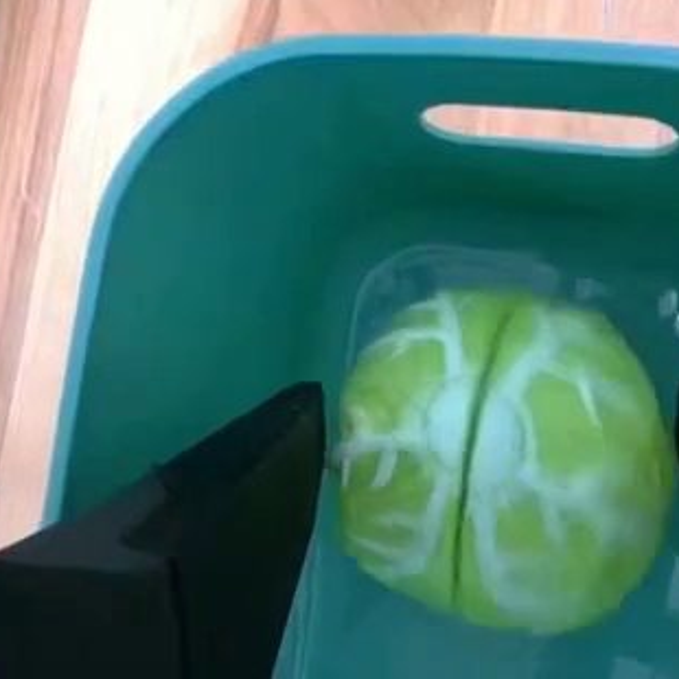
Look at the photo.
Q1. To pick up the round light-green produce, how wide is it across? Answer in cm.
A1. About 4.6 centimetres across.

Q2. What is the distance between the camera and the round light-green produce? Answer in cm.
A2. It's roughly 8.9 centimetres from the lens.

